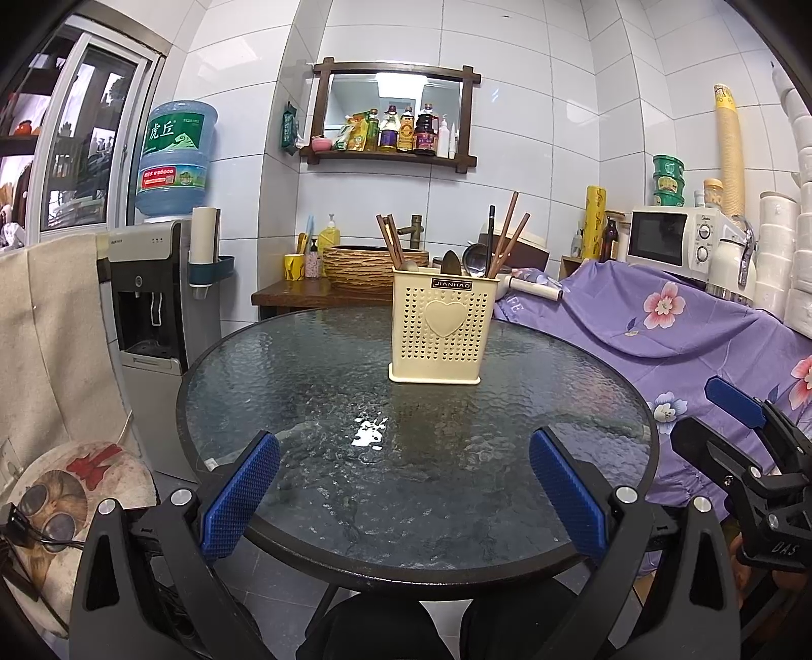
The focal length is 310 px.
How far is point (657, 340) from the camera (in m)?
0.67
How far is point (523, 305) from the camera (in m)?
0.97
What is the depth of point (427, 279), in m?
0.39
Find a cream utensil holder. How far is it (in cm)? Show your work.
Position in the image: (441, 315)
Edge pixels: (392, 323), (488, 328)
Span in pixels = √((488 - 392)² + (328 - 323)²) = 96 px
True span ≈ 13.1 cm
Depth = focal length · true span / span in pixels = 310 · 13.1 / 96 = 42.3 cm
